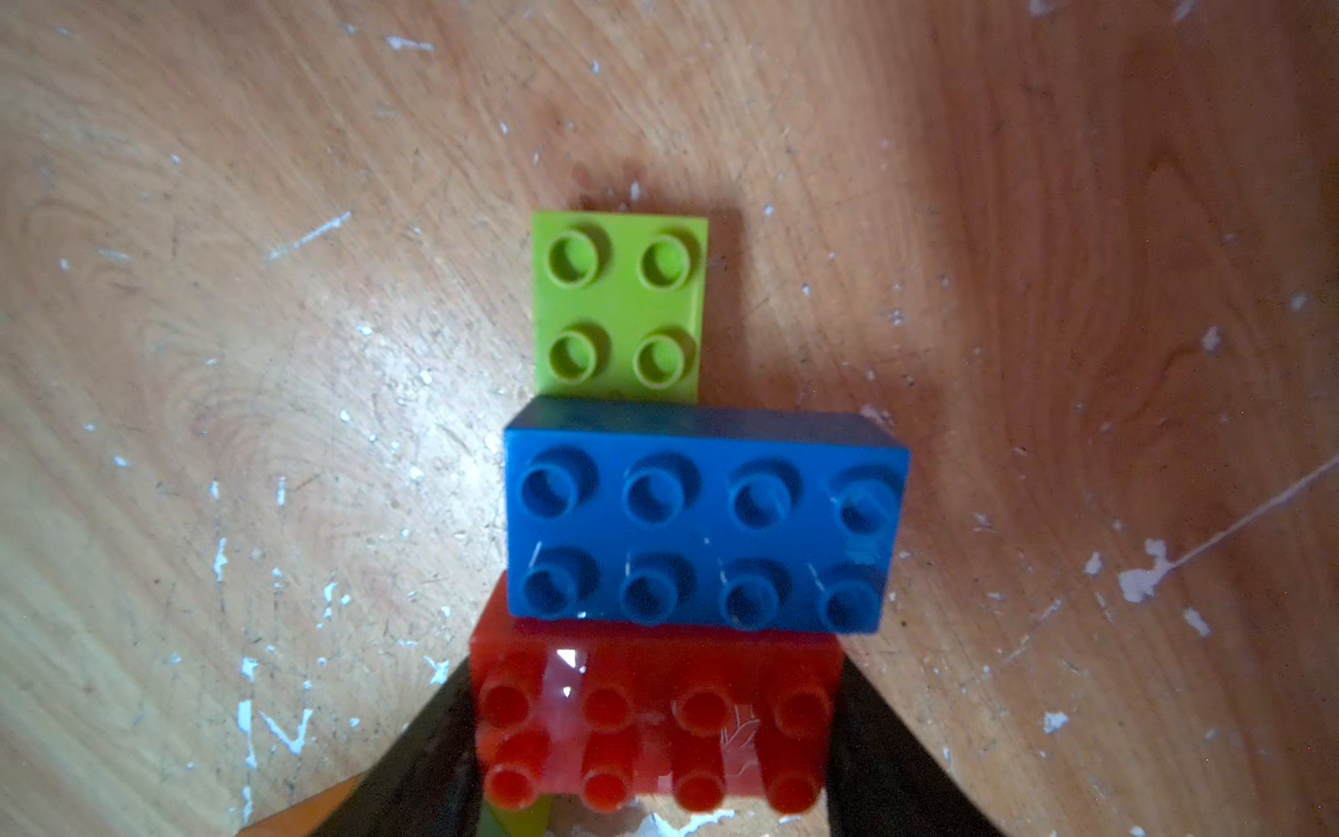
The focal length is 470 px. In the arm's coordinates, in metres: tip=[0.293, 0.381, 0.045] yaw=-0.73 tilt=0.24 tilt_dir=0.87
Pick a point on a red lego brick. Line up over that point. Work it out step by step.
Red lego brick: at (616, 710)
Where the gripper would land: (660, 678)
Offset right in the image: about -0.007 m
Offset up in the image: about 0.010 m, ignoring height (the point only appears below the landing spot because of the viewpoint)
Image right, in the arm's axes = (cos(yaw), sin(yaw)) = (cos(-0.73), sin(-0.73)) = (0.745, -0.667)
Image up, in the arm's axes = (-sin(yaw), cos(yaw)) = (0.667, 0.745)
Move = offset right * image right + offset up * image up = -0.007 * (0.745, -0.667) + 0.010 * (0.667, 0.745) = (0.001, 0.012) m
Target = tip + move = (0.293, 0.381) + (0.001, 0.012) = (0.294, 0.393) m
Distance to move = sqrt(0.001^2 + 0.012^2) = 0.012 m
Already lined up (within 0.02 m)? 0.012 < 0.02, so yes
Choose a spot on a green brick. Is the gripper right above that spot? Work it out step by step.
Green brick: at (621, 268)
Where the gripper would land: (660, 678)
Offset right in the image: about -0.009 m
Offset up in the image: about 0.076 m
Image right, in the arm's axes = (cos(yaw), sin(yaw)) = (cos(-0.73), sin(-0.73)) = (0.745, -0.667)
Image up, in the arm's axes = (-sin(yaw), cos(yaw)) = (0.667, 0.745)
Move = offset right * image right + offset up * image up = -0.009 * (0.745, -0.667) + 0.076 * (0.667, 0.745) = (0.044, 0.063) m
Target = tip + move = (0.293, 0.381) + (0.044, 0.063) = (0.337, 0.444) m
Distance to move = sqrt(0.044^2 + 0.063^2) = 0.077 m
Lined up (within 0.02 m)? 0.077 >= 0.02, so no
